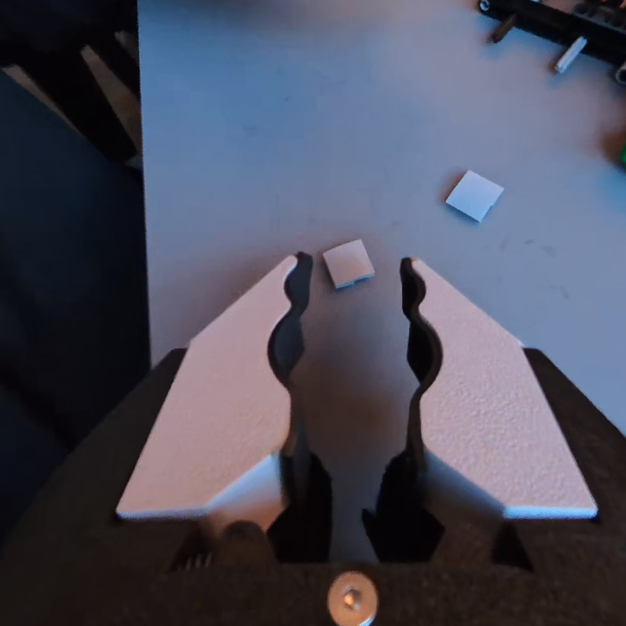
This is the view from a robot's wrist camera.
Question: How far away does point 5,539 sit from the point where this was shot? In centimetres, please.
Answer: It's about 22.9 cm away.

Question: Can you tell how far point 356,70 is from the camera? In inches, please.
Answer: The depth is 8.0 in.

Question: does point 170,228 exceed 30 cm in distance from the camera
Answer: no

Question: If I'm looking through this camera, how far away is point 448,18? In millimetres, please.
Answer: Looks like 197 mm.

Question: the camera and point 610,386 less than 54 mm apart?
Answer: no

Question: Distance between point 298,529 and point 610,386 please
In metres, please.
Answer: approx 0.117 m

